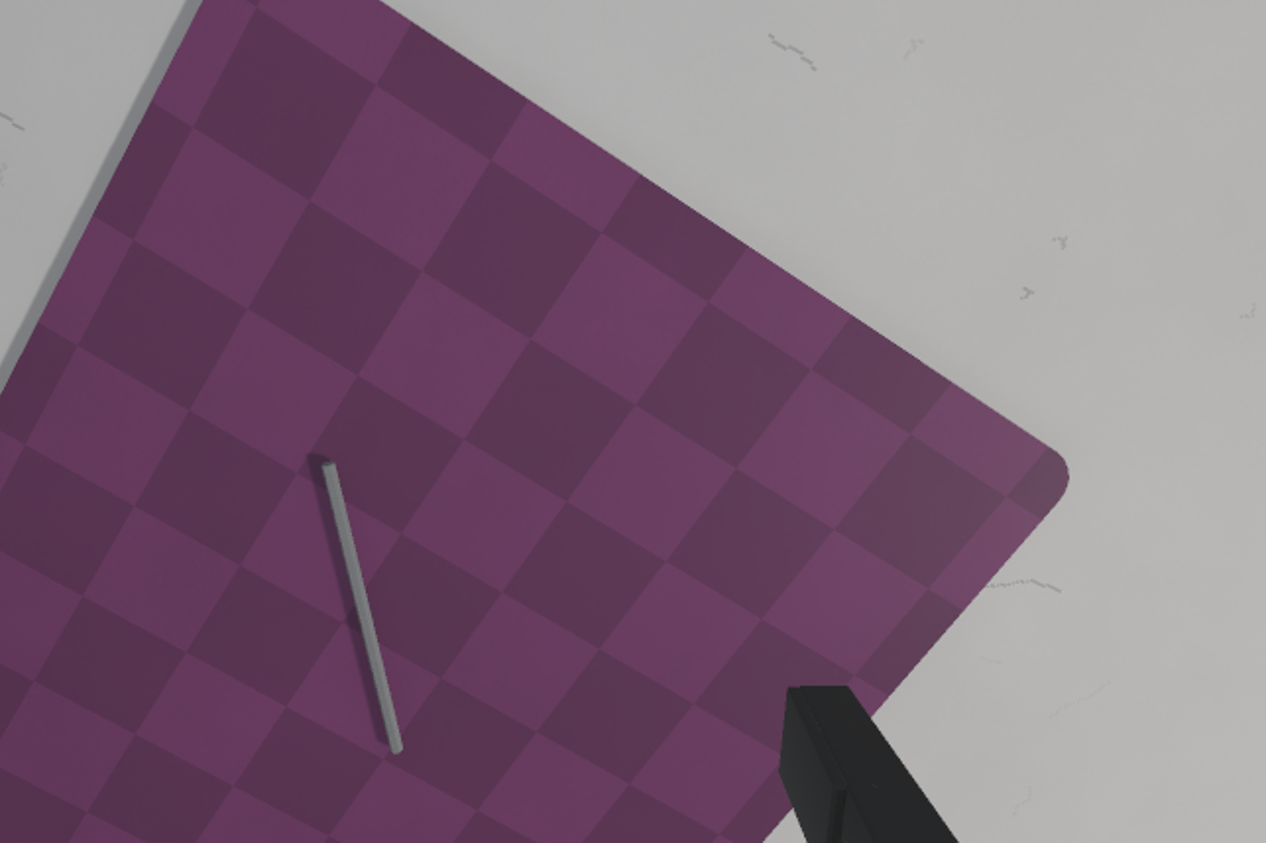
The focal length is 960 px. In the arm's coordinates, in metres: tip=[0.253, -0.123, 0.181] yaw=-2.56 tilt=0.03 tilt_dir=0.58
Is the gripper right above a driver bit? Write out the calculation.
Driver bit: pixel (362, 606)
Where the gripper would land: (424, 435)
Offset right in the image ≈ -0.014 m
Offset up in the image ≈ -0.041 m
Image right, in the arm's axes = (cos(yaw), sin(yaw)) = (cos(-2.56), sin(-2.56)) = (-0.836, -0.549)
Image up, in the arm's axes = (-sin(yaw), cos(yaw)) = (0.549, -0.836)
Move = offset right · image right + offset up · image up = -0.014 · (-0.836, -0.549) + (-0.041) · (0.549, -0.836) = (-0.011, 0.042) m
Target = tip + move = (0.253, -0.123) + (-0.011, 0.042) = (0.242, -0.081) m
Length of the move = √((-0.011)² + 0.042²) = 0.043 m
Lined up (within 0.02 m)? 0.043 ≥ 0.02, so no
